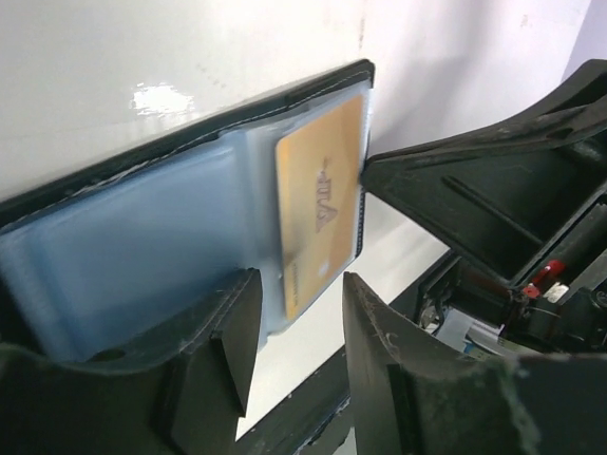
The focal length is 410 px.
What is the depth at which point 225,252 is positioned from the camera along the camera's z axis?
0.136 metres

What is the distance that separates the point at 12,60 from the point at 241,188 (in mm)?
65

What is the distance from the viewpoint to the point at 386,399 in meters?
0.051

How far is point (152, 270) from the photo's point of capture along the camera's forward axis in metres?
0.116

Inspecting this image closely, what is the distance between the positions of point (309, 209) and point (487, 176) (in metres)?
0.077

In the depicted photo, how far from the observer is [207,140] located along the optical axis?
11.7cm

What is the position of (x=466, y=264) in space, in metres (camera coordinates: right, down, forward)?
(0.170, 0.039, 0.429)

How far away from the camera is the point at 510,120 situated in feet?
0.626

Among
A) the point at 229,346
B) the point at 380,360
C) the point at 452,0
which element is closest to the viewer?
the point at 380,360

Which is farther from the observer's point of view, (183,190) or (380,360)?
(183,190)

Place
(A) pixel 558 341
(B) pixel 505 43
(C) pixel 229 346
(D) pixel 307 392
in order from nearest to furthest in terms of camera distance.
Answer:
(C) pixel 229 346 → (D) pixel 307 392 → (B) pixel 505 43 → (A) pixel 558 341

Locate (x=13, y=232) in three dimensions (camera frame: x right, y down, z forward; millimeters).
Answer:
(-60, 1, 86)

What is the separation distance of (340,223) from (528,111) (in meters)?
0.105

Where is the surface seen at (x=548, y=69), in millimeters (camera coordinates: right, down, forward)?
(268, -174, 444)

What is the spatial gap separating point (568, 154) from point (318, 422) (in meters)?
0.235

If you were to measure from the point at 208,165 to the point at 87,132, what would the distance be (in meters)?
0.032

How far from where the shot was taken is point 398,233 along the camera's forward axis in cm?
27.7

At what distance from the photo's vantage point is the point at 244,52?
0.121 metres

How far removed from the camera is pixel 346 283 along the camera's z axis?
0.405 feet

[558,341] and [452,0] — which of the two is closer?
[452,0]

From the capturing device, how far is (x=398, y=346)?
0.259 feet

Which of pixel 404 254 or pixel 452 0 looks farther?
pixel 404 254

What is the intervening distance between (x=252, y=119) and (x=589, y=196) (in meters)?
0.133
